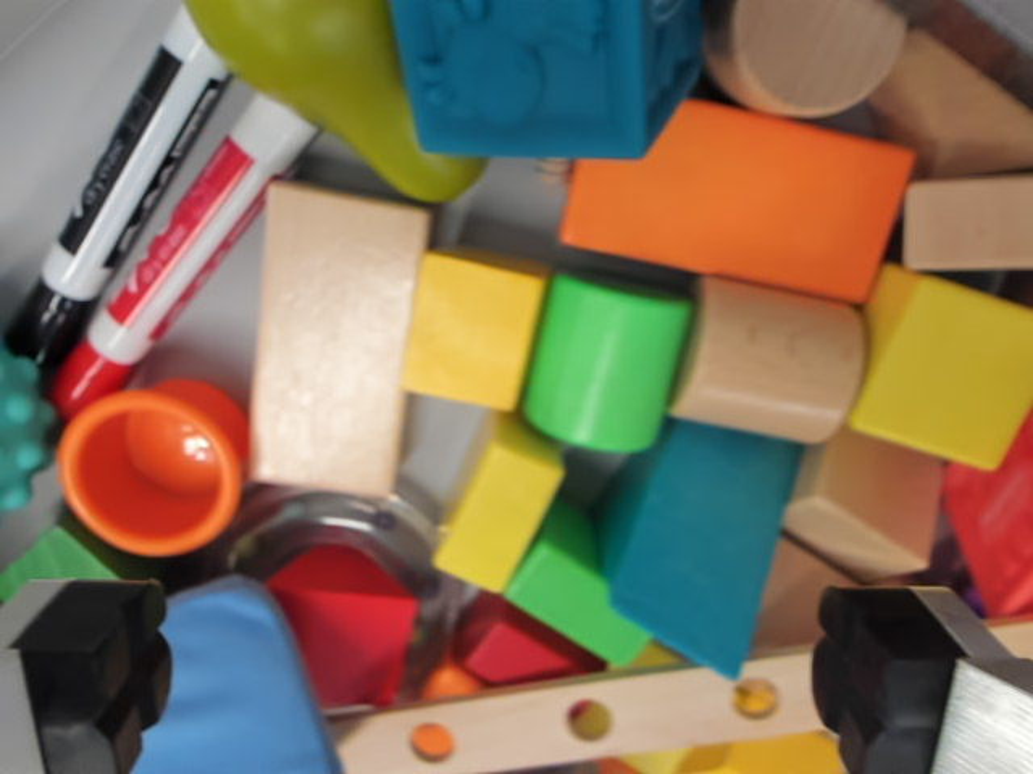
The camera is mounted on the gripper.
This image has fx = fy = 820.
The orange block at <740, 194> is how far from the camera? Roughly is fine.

23 centimetres

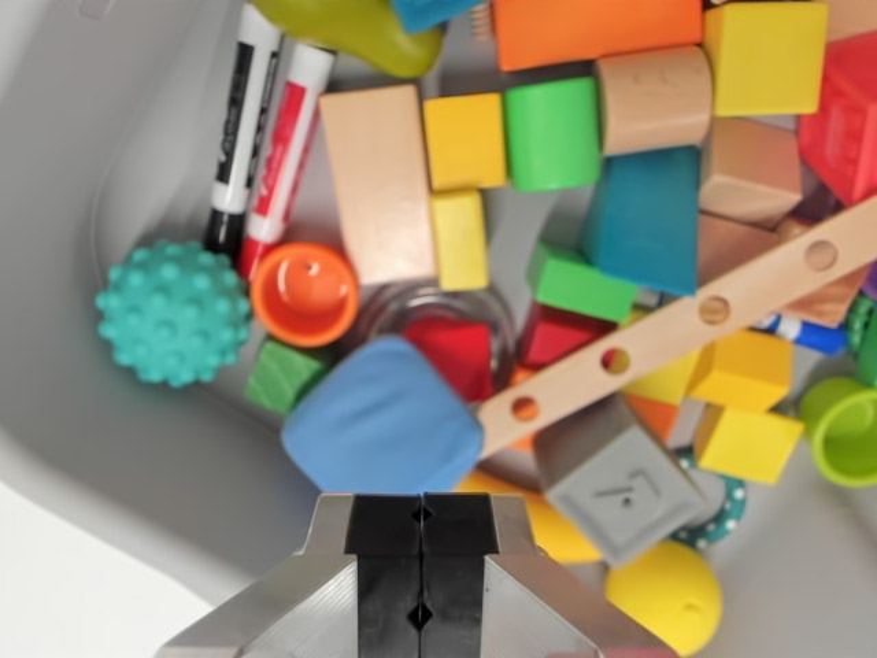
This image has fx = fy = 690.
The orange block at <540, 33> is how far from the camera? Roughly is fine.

31 centimetres

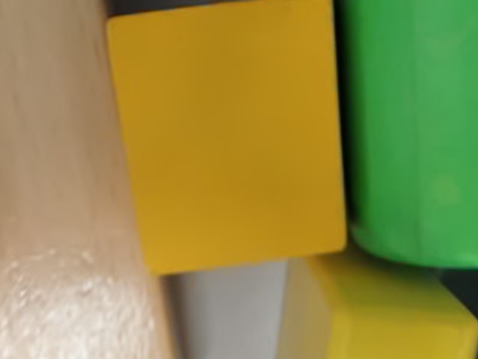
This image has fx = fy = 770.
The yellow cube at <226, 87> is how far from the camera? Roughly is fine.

12 centimetres

